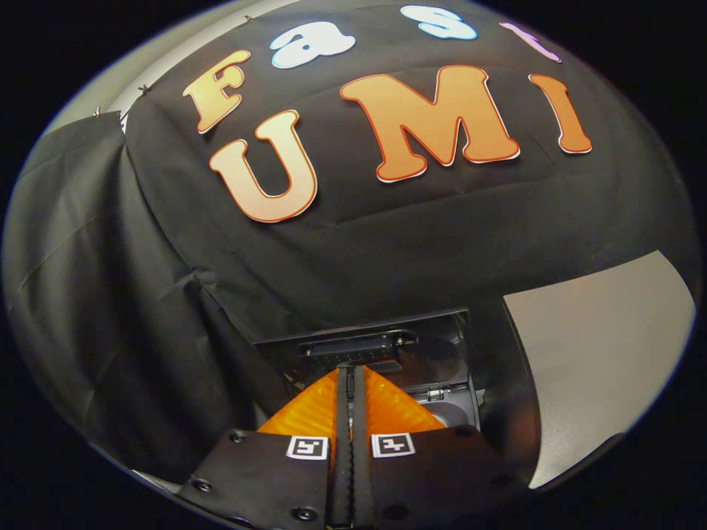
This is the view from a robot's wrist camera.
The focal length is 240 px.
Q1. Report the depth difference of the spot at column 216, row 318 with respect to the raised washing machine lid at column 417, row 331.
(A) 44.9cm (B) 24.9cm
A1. A

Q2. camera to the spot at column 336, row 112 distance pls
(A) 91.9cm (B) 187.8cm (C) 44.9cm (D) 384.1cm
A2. C

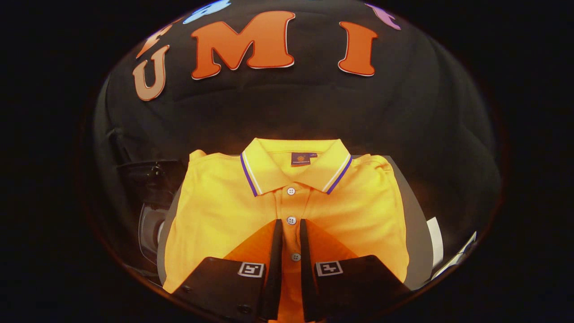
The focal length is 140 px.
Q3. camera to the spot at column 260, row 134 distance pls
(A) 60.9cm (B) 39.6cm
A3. A

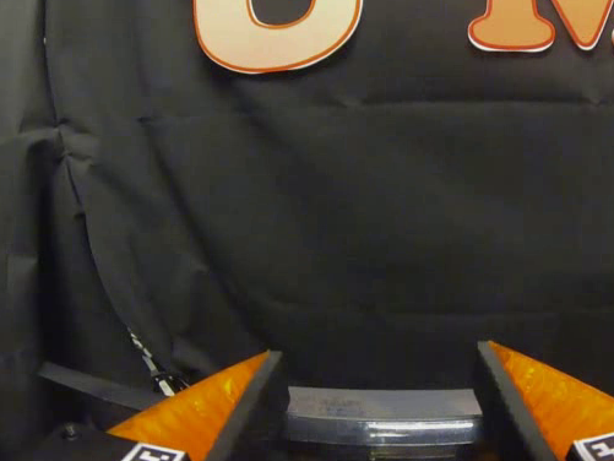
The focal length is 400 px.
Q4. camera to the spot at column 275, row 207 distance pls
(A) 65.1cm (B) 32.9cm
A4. A

